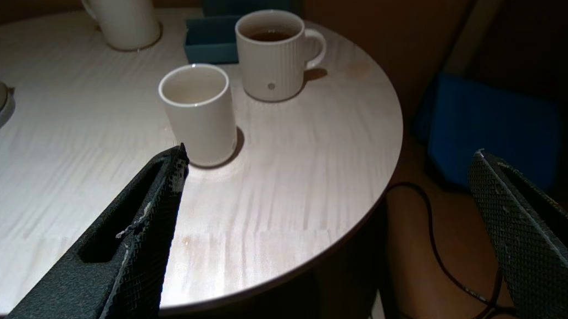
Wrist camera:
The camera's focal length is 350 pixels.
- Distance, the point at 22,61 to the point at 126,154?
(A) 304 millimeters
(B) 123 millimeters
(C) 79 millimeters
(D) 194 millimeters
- A
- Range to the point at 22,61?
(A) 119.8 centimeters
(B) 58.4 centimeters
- B
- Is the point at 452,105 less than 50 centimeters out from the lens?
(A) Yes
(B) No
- B
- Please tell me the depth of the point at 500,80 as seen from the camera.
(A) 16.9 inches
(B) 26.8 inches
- B
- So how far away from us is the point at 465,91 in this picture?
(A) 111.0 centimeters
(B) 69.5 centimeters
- B
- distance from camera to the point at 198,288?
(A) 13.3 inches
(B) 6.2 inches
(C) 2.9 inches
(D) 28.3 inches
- A
